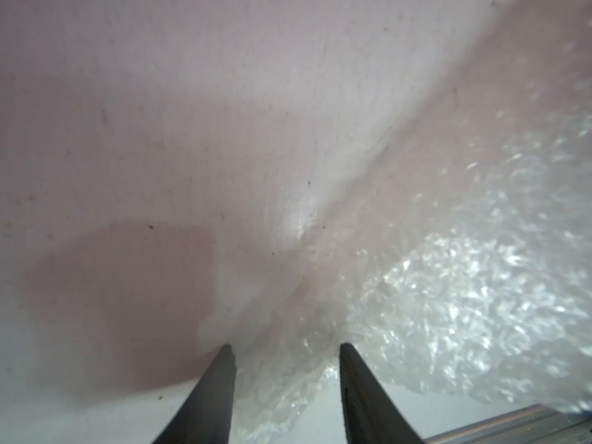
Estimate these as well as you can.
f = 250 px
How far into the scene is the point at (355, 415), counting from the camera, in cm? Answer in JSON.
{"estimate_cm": 8.0}
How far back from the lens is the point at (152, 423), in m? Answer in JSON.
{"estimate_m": 0.095}
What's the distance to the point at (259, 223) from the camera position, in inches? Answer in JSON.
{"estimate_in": 3.1}
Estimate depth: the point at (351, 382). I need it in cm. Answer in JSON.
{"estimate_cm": 8.2}
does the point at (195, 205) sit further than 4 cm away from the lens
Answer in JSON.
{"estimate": true}
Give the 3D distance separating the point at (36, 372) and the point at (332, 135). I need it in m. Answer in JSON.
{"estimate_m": 0.115}
